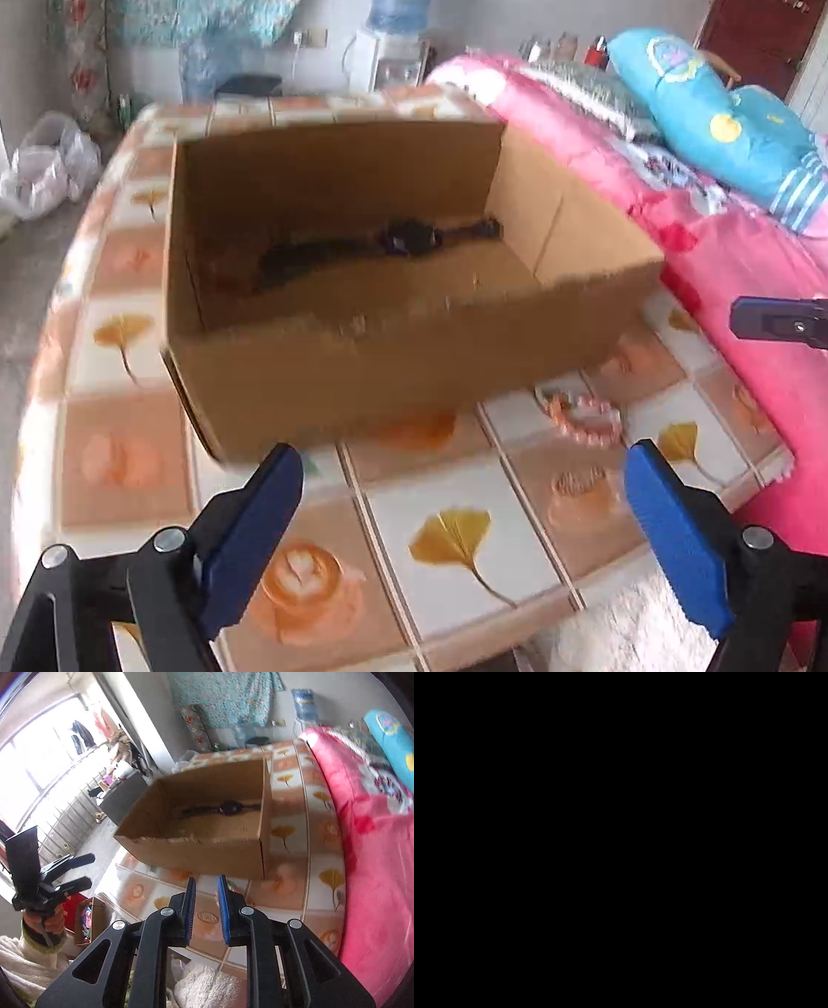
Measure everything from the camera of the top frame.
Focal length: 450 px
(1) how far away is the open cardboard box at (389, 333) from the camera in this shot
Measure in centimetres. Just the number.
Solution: 20.2
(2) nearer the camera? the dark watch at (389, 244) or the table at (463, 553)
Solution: table
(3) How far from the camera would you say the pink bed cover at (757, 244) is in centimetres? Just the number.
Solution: 49.1
